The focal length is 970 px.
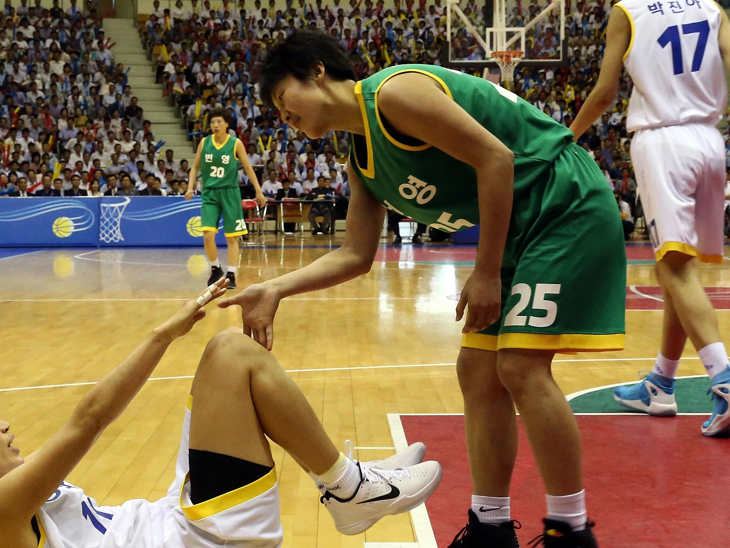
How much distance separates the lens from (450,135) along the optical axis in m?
2.18

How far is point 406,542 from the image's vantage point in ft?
9.22

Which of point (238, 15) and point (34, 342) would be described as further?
point (238, 15)

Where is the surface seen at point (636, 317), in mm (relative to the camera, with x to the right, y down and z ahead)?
(2038, 331, 7551)

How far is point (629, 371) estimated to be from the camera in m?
5.34

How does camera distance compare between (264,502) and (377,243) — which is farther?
(377,243)

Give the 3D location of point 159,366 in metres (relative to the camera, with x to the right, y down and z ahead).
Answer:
(-1.18, 0.53, 5.55)

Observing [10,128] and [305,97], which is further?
[10,128]

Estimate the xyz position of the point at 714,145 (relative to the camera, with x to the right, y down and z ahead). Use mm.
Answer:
(1406, -518, 4072)

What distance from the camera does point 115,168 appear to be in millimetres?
19689

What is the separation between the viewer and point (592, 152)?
20.3m

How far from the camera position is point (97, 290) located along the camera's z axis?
972cm

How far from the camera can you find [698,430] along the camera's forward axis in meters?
4.02

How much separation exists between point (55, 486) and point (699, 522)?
1.84 meters

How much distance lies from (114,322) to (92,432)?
5527 millimetres

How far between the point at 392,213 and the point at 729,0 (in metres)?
13.0

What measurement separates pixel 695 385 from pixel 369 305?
3890mm

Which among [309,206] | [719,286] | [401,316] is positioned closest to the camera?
[401,316]

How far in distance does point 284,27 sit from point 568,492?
22.9 meters

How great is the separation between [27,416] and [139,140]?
58.1 ft

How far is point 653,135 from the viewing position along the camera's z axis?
4.11 meters

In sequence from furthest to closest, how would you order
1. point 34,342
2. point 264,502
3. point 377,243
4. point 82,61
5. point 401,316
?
point 82,61, point 401,316, point 34,342, point 377,243, point 264,502

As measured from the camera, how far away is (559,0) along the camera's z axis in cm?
1793
